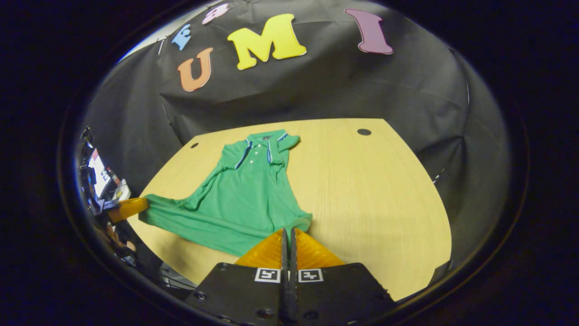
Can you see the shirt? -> Yes.
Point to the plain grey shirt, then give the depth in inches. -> Not visible.
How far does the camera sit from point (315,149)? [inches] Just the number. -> 17.3
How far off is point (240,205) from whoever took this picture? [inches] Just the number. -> 12.2
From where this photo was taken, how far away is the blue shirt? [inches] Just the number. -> Not in frame.
